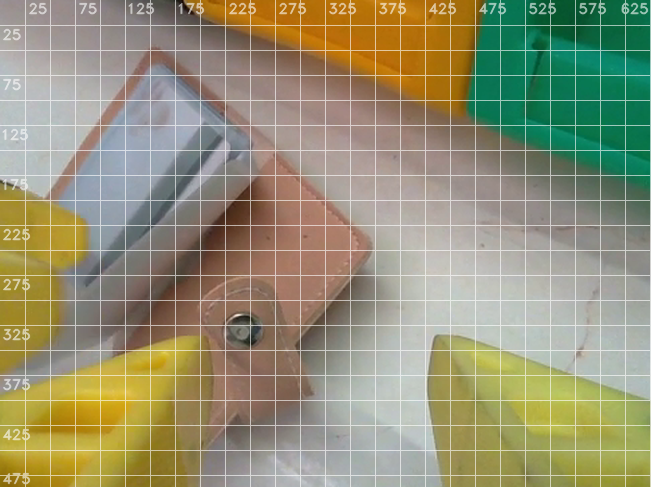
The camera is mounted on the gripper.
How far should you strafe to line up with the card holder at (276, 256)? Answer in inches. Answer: For the card holder at (276, 256): 0.6 inches to the left.
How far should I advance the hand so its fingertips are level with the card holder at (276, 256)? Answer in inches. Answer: 2.9 inches.
